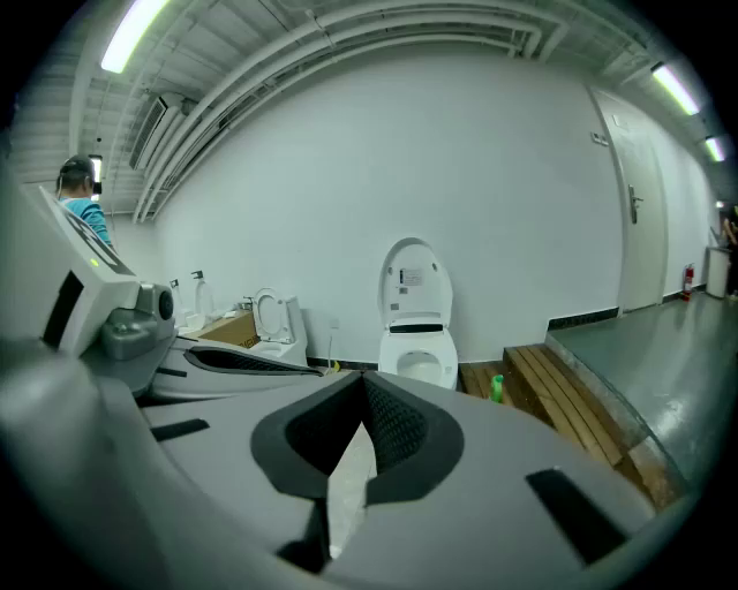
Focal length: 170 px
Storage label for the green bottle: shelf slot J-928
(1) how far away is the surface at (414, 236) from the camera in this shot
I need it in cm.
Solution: It's 100.2 cm away.
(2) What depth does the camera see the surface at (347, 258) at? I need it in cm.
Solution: About 117.6 cm.
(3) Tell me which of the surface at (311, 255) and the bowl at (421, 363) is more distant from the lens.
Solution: I'd go with the surface at (311, 255).
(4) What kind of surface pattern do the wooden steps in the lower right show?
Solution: They show parallel planks with lines running between them.
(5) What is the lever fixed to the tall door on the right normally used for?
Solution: Opening the door
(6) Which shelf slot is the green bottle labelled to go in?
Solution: J-928
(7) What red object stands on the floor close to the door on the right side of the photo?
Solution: A red fire extinguisher stands on the floor next to the door.
